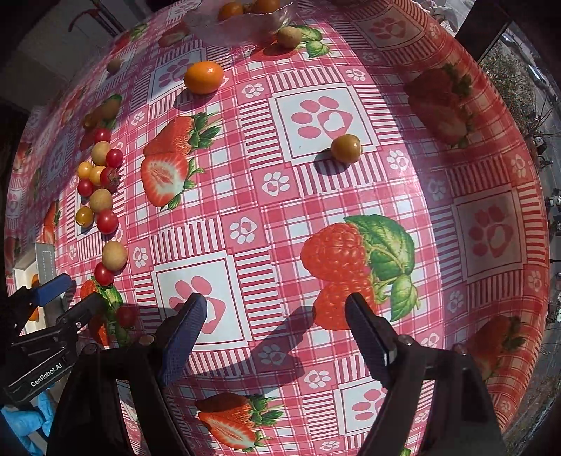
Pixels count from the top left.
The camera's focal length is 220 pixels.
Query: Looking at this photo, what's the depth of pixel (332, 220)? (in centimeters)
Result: Approximately 14.8 cm.
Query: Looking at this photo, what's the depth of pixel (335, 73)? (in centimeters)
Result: Approximately 15.3 cm.
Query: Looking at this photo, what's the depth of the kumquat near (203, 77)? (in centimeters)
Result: Approximately 13.9 cm.
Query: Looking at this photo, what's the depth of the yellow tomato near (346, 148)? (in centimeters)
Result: Approximately 13.2 cm.
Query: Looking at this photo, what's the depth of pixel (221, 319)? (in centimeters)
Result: Approximately 15.1 cm.
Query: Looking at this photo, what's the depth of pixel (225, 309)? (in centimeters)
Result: Approximately 15.1 cm.
